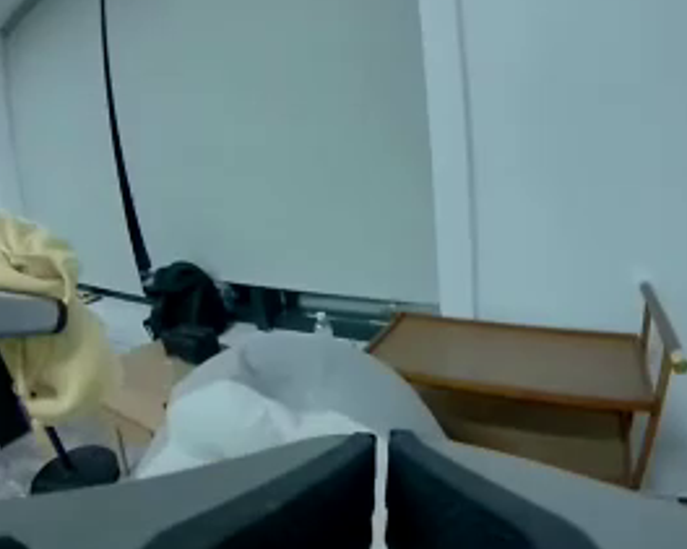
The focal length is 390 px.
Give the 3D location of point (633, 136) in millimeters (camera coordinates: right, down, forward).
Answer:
(667, -313, 729)

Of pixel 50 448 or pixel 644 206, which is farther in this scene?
pixel 50 448

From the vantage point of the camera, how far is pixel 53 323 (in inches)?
9.54

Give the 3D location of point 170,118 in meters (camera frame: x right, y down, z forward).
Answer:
(-0.843, -0.731, 1.743)

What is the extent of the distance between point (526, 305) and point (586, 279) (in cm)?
17.6

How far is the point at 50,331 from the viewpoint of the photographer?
0.242m

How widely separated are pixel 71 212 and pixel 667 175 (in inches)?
129.81

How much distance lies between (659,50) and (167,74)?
1.911 m

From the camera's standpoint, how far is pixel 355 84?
1.231 metres

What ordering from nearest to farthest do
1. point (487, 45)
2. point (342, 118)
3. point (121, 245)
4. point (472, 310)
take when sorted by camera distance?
point (487, 45) → point (472, 310) → point (342, 118) → point (121, 245)

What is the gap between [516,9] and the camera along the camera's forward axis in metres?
0.757

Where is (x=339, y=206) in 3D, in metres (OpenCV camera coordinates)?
(-0.017, -0.248, 1.431)

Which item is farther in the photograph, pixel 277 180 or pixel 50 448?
pixel 50 448

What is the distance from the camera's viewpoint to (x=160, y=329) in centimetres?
181.2

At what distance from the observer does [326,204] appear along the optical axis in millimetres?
1456

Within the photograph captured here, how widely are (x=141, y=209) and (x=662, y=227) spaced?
2.339m

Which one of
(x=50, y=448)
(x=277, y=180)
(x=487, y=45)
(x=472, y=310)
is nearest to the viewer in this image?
(x=487, y=45)

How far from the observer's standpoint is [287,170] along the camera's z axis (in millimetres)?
1492

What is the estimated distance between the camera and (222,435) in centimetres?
69.0

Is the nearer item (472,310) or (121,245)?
(472,310)

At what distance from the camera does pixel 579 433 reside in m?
0.871

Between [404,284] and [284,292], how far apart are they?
2.396 feet

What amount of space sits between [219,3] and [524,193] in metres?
1.424
